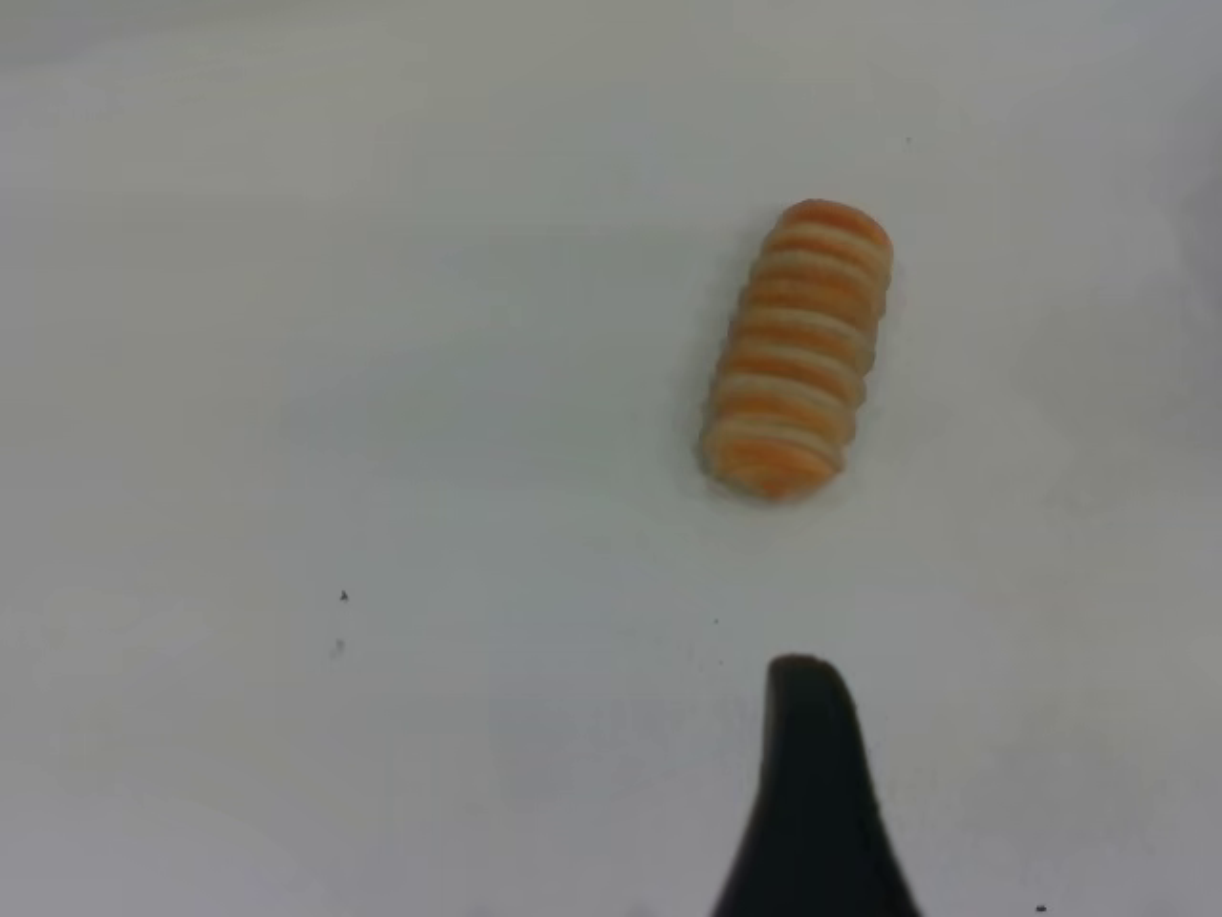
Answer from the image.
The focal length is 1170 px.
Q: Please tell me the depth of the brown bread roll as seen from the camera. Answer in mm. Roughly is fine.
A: around 491 millimetres
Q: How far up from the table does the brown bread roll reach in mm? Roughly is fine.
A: around 40 millimetres
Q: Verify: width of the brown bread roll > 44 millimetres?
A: yes
